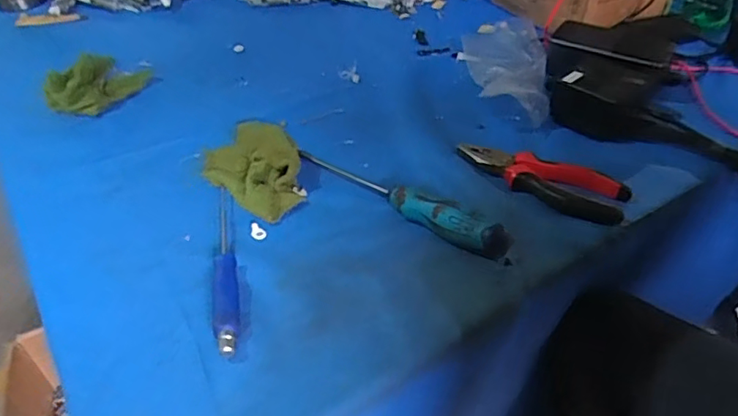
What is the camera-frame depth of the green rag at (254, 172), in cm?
54.0
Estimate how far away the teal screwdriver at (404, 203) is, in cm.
49.4
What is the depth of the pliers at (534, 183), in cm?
51.1
